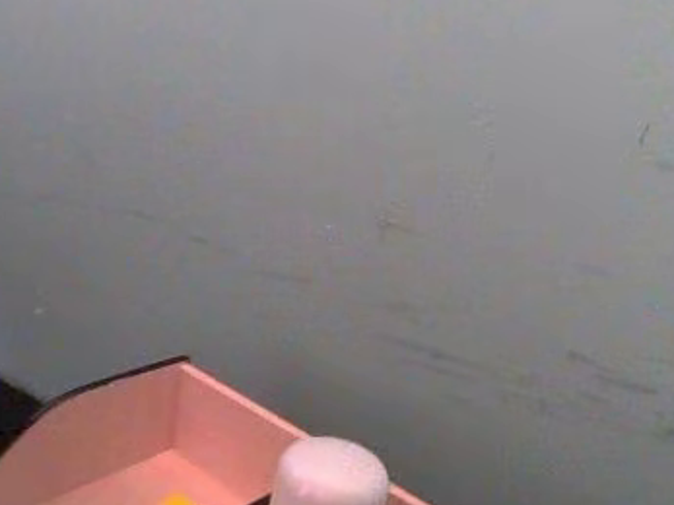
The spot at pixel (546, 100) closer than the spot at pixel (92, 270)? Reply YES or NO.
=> YES.
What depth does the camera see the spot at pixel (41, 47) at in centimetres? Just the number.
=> 51.2
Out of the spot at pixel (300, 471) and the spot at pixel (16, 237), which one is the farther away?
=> spot at pixel (16, 237)
